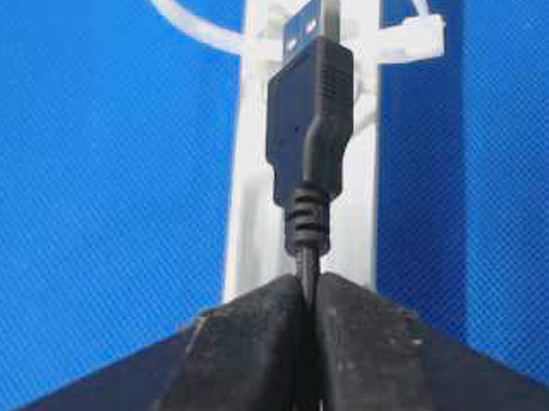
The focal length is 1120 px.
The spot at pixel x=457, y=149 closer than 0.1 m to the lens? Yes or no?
No
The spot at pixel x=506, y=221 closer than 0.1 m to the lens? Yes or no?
No
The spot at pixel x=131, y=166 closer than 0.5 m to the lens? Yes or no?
Yes
